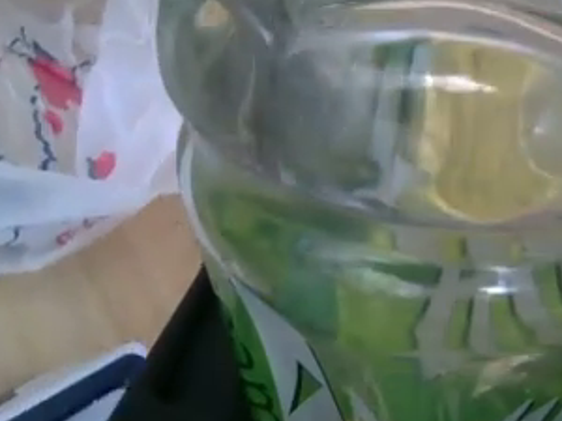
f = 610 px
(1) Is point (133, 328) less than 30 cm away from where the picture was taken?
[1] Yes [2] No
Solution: [2]
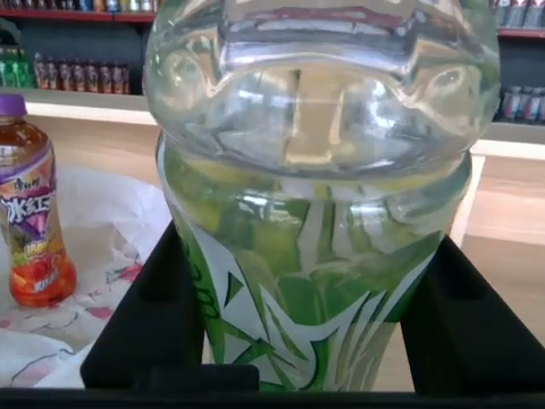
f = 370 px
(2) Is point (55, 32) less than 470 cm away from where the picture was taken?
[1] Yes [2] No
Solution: [1]
